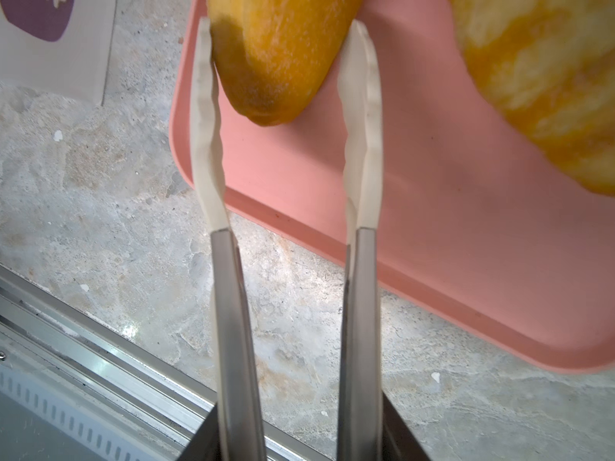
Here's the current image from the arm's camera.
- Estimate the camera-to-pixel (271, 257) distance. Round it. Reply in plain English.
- Its depth is about 17 centimeters.
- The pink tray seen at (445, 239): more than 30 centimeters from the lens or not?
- No
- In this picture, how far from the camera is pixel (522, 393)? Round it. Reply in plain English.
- Pixel (522, 393) sits about 15 centimeters away.
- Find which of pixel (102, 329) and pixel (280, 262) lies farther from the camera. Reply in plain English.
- That would be pixel (102, 329).
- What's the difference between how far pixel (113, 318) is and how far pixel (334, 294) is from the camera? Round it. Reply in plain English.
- Estimated 4 centimeters.
